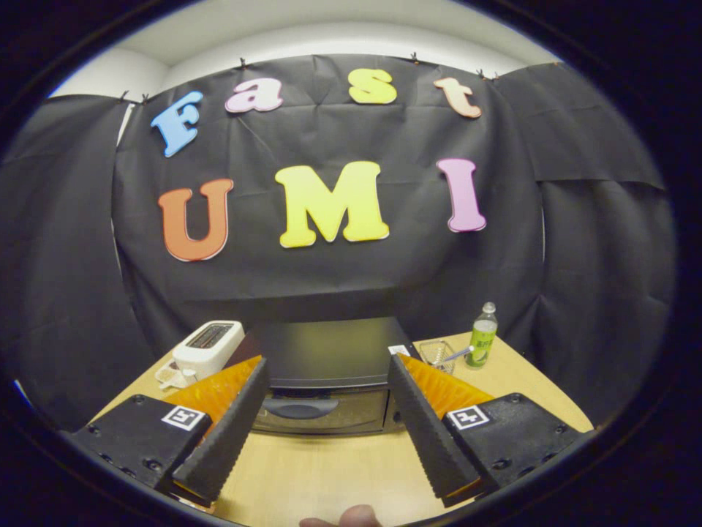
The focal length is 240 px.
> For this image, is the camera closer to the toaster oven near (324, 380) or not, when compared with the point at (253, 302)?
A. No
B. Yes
B
